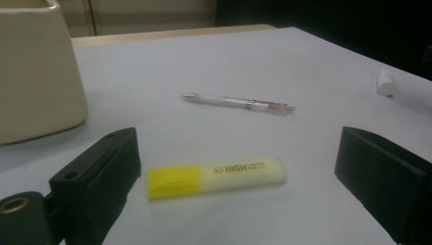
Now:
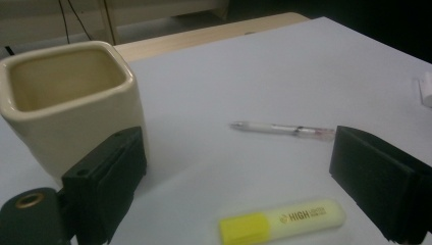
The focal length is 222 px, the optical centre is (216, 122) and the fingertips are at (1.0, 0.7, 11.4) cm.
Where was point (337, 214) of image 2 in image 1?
[278, 170]
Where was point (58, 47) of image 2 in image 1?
out of view
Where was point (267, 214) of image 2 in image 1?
[201, 165]
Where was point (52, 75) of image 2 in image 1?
out of view
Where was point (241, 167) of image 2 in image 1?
[186, 131]
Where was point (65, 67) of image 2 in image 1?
out of view
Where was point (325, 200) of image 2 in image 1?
[268, 158]
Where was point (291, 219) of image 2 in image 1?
[227, 171]
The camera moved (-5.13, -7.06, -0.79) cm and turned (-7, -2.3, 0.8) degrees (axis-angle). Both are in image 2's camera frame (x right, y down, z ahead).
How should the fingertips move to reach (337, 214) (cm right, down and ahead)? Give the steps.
In image 1: (278, 170)
Lens distortion: small
With the camera's turn undone = (278, 170) rotated by (7, 2.3, -0.8) degrees = (287, 142)
Disparity in y = 142 − 214 = -72 px
Pixels from centre = 142 − 122 = 20 px
Depth = (focal length × move down − pixels from centre × move ahead) ÷ disparity = (222 × (-7.06) − 20 × (-0.79)) ÷ (-72) = (-1567.32 − (-15.8)) ÷ (-72) = -1551.52 ÷ (-72) = 21.5 cm
Right of the camera ≈ 11.9 cm
Down from the camera ≈ 9.0 cm
From the fingertips = (right, down, depth) − fingertips = (11.9, 9.0, 21.5) − (1.0, 0.7, 11.4) = (10.9, 8.3, 10.1) cm
Is that point where the fingertips would close? no
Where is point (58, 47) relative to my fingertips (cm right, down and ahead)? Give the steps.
In image 1: out of view, so can't triangulate
Depth ≈ 17.9 cm
Right of the camera ≈ -12.9 cm
Down from the camera ≈ -6.1 cm
From the fingertips = (right, down, depth) − fingertips = (-12.9, -6.1, 17.9) − (1.0, 0.7, 11.4) = (-13.9, -6.8, 6.5) cm
Is that point where the fingertips would close? no
